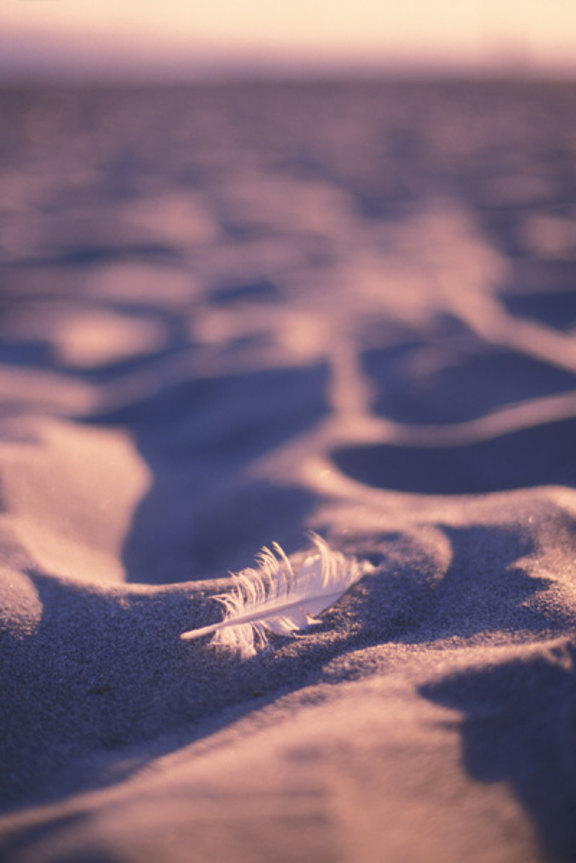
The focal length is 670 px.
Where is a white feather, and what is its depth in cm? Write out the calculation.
Pixel: (280, 597)
Opposite edges: (186, 639), (354, 558)
Span in pixels = √((354 - 186)² + (639 - 558)²) = 187 px
Real span ≈ 5.8 cm
Depth = focal length · real span / span in pixels = 670 · 5.8 / 187 = 20.8 cm
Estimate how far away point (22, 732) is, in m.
0.17
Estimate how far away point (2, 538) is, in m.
0.22
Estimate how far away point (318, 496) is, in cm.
25.5
